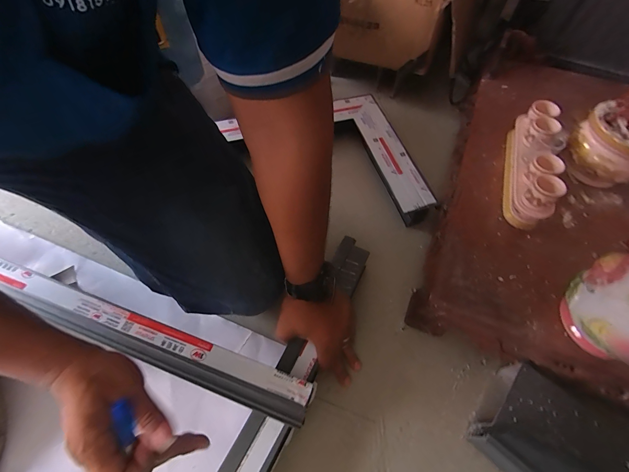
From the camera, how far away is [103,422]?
0.26 metres

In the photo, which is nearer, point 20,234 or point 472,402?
point 472,402

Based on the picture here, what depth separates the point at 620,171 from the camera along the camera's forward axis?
478mm

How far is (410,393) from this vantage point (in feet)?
1.51

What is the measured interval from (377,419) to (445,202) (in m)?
0.39

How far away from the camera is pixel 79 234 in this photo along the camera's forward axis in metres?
0.59

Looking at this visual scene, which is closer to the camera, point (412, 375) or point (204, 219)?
point (204, 219)

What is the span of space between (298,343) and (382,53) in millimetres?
691

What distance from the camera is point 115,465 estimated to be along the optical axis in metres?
0.25

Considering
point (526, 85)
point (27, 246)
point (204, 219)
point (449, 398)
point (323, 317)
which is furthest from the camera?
point (526, 85)

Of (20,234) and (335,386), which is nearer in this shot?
(335,386)

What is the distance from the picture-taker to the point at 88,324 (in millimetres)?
396

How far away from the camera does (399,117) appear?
0.81 meters

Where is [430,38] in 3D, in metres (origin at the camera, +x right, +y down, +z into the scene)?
(0.252, -0.428, 0.662)

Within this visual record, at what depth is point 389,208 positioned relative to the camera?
642 mm

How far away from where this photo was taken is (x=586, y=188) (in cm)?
53.1

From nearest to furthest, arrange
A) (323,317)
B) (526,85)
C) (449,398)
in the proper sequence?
(323,317) → (449,398) → (526,85)

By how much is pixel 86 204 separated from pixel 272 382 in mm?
298

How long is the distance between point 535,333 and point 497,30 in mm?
704

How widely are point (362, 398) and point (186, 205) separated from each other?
37.0 cm

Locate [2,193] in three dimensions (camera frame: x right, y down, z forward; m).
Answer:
(-0.649, -0.088, 0.636)

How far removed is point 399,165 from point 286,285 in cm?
36.8

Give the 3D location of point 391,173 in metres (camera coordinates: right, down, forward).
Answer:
(0.155, -0.128, 0.621)
